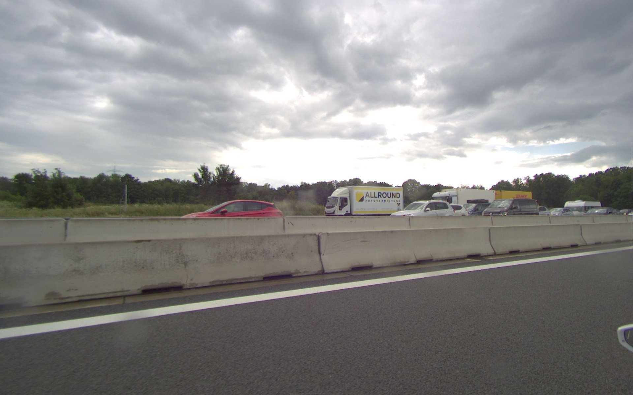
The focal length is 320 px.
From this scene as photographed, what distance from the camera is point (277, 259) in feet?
20.9

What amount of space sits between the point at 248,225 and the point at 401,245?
16.6ft

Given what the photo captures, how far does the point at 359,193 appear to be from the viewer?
29.8 m

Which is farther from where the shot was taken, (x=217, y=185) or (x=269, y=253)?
(x=217, y=185)

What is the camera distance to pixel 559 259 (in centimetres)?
865

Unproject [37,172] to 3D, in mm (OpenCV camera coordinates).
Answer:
(-37683, -3550, 43488)

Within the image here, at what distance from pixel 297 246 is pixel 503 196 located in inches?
1816

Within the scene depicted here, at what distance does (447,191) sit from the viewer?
130 ft

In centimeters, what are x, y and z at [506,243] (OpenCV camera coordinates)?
(594, 134, 1028)

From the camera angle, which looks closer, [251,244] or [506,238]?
[251,244]

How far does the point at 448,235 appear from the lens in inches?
356

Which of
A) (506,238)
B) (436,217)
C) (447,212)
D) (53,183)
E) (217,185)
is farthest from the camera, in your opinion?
(217,185)

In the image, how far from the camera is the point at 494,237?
397 inches

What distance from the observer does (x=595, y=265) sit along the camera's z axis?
7.87 metres

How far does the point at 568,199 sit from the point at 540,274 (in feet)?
161

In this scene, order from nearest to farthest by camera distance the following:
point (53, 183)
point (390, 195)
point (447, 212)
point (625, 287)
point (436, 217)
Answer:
1. point (625, 287)
2. point (436, 217)
3. point (447, 212)
4. point (390, 195)
5. point (53, 183)

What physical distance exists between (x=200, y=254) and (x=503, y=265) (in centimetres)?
688

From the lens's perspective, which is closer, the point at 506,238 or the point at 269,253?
the point at 269,253

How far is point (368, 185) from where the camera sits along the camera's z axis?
30.3m

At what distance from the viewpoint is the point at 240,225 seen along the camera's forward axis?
34.5 ft

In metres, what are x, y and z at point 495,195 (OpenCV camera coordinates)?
(23.84, -0.62, 43.85)

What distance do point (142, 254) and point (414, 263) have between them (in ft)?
19.1

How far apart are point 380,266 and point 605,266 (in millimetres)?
5430
